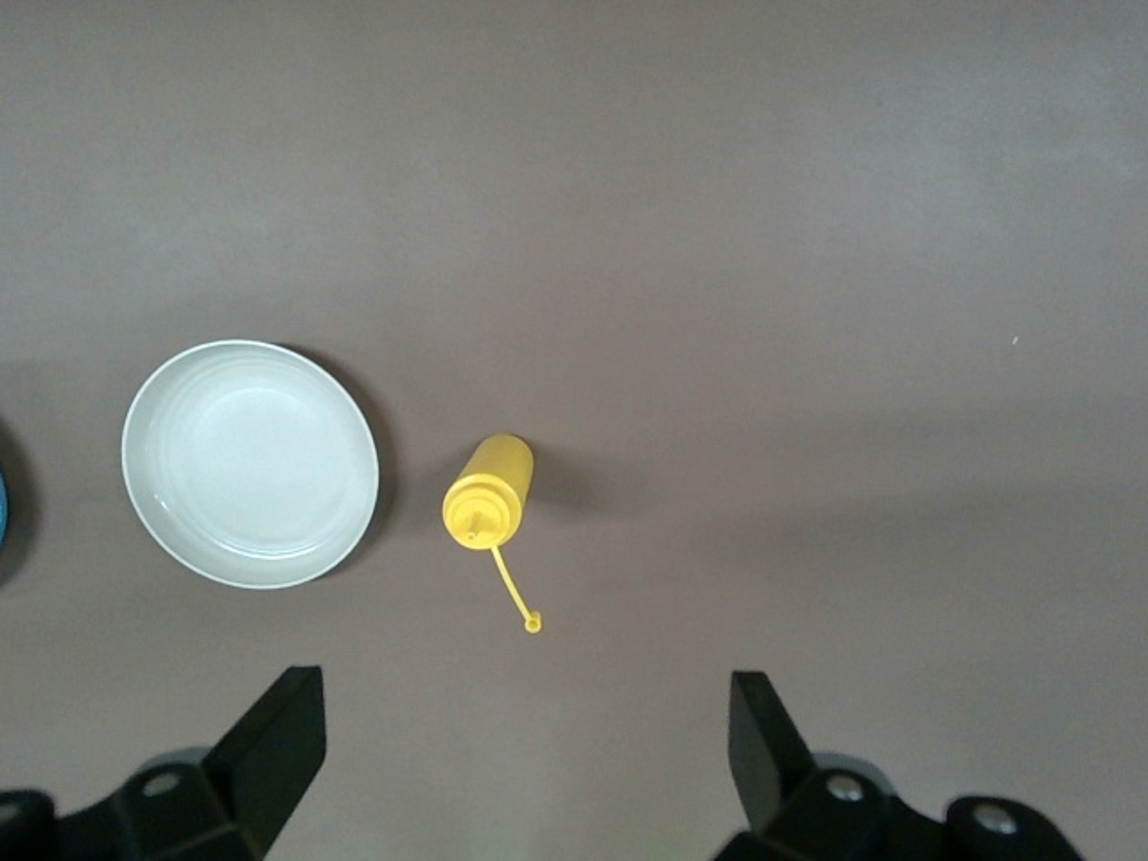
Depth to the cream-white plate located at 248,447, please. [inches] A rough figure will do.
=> 22 in
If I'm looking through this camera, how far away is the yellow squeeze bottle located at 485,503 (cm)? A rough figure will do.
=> 41 cm
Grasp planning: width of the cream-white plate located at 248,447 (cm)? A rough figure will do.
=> 20 cm
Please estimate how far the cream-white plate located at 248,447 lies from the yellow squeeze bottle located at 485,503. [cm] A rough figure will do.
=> 25 cm
